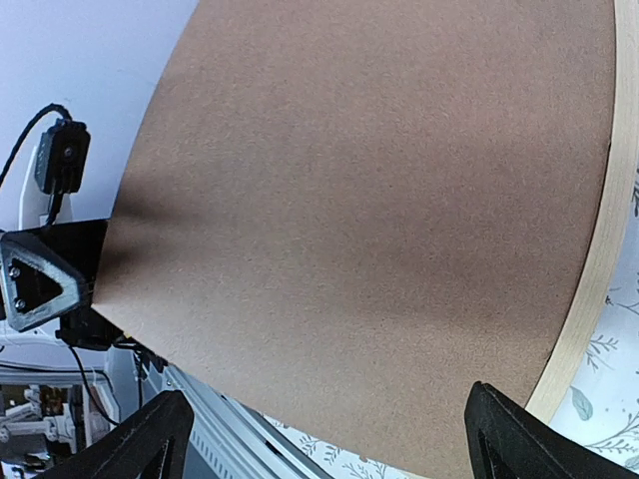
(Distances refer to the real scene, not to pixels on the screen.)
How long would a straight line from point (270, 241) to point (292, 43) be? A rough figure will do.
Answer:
The distance is about 13cm.
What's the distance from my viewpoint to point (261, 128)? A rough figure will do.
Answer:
About 20cm from the camera.
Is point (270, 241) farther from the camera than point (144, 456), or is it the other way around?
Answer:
Point (270, 241), I'd say.
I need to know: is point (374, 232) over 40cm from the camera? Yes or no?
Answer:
no
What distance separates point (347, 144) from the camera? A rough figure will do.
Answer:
I'd estimate 19cm.
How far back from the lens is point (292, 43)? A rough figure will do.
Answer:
Roughly 20cm from the viewpoint.
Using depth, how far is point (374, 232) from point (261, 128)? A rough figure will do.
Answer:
Approximately 9cm.
